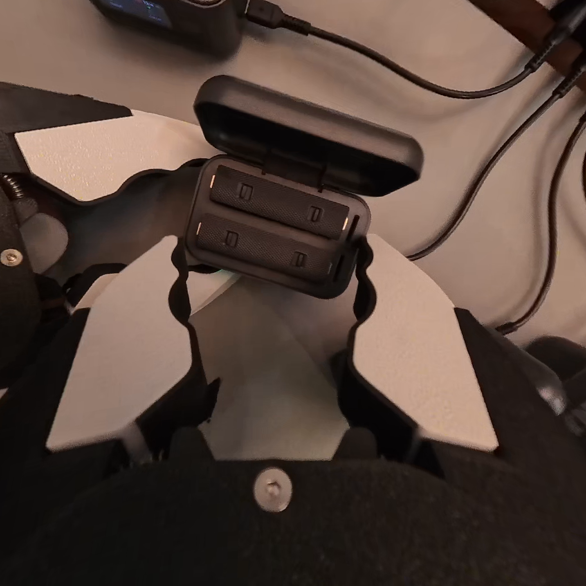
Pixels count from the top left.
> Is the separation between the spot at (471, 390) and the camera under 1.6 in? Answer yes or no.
No
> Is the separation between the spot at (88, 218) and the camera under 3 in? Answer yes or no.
No
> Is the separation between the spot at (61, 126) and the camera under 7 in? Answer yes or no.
Yes
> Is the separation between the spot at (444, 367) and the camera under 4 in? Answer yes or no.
Yes
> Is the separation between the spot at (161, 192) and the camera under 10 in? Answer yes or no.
Yes
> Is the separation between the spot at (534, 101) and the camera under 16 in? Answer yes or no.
Yes
